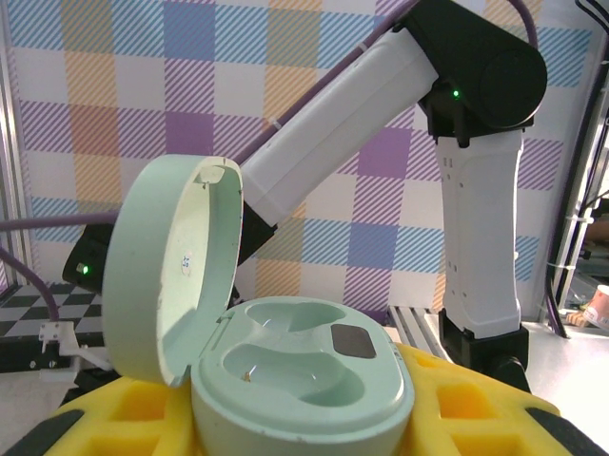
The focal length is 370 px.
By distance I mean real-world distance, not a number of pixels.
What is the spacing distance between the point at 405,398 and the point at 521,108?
290 mm

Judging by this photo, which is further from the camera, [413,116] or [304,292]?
[304,292]

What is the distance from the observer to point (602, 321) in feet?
2.204

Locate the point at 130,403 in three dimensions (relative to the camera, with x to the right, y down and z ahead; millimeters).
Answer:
(-31, 32, 68)

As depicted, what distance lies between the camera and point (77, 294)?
59.5 cm

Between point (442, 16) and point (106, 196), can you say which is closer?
point (442, 16)

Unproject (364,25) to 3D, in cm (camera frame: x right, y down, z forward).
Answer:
(11.0, -34.1, 61.9)

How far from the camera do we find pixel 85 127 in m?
0.676

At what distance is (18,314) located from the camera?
0.526 m

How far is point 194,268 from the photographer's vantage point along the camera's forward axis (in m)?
0.088

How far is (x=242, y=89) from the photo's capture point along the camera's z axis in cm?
64.9

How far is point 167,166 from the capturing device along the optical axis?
0.200ft

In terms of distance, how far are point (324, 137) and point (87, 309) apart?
46.7 cm

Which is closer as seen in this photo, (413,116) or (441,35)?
(441,35)

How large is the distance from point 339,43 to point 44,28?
19.88 inches

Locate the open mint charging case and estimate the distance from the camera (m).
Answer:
(295, 367), 0.070 m

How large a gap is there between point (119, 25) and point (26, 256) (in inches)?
18.61

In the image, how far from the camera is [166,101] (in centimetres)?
65.8
